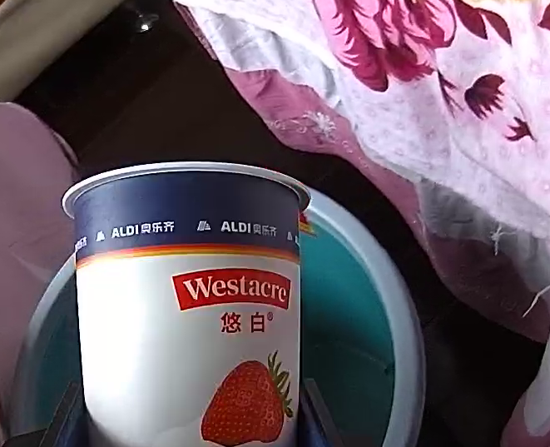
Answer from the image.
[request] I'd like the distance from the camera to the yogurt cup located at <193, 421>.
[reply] 8.9 cm
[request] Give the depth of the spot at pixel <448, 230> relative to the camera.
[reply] 37.6 cm
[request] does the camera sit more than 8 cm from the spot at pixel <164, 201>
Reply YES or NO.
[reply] YES
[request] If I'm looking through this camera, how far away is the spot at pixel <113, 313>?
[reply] 9.6 cm
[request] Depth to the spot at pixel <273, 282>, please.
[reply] 10.4 cm
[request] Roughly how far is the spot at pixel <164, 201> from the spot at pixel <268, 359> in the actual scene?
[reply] 3.7 cm
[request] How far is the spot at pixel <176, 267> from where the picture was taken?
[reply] 9.5 cm
